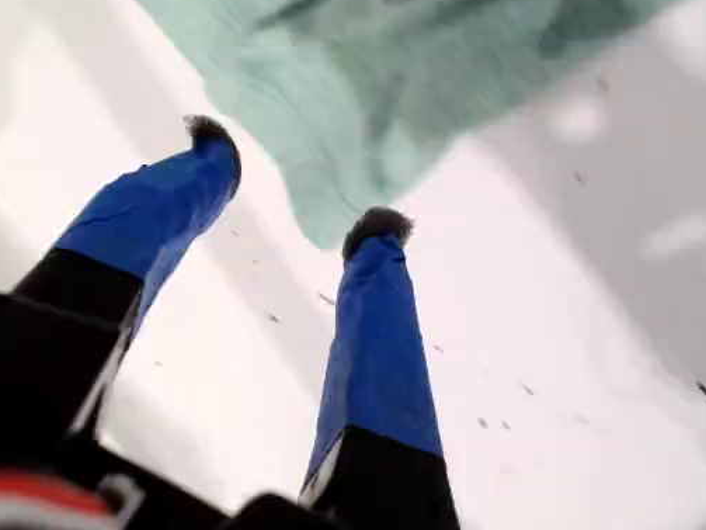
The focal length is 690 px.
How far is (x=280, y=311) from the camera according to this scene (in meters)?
0.284

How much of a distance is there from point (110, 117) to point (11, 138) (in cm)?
6.0

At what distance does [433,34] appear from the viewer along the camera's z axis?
0.637ft

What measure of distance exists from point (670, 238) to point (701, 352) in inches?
1.62

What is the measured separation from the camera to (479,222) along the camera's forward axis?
0.221 meters

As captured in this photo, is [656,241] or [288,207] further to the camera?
[288,207]

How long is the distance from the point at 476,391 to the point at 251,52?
145 millimetres

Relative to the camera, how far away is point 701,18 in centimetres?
16.6

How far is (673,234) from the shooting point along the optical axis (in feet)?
0.642

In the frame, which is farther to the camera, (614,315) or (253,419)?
(253,419)

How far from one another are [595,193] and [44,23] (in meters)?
0.201

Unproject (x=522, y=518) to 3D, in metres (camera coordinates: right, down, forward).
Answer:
(0.072, 0.107, 0.289)

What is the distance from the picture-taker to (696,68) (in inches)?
6.75

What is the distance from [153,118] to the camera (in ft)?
0.846

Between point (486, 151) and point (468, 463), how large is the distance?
0.140 meters

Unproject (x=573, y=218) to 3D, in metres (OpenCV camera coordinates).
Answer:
(0.065, -0.014, 0.206)

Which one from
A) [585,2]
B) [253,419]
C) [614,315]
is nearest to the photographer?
[585,2]

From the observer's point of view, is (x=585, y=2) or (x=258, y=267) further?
(x=258, y=267)

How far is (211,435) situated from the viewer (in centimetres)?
36.1

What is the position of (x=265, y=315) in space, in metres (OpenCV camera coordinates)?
(-0.037, 0.021, 0.290)

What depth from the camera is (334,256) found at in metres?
0.255

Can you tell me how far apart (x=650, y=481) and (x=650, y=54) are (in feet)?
0.506

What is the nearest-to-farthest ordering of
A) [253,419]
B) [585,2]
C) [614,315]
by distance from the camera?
1. [585,2]
2. [614,315]
3. [253,419]
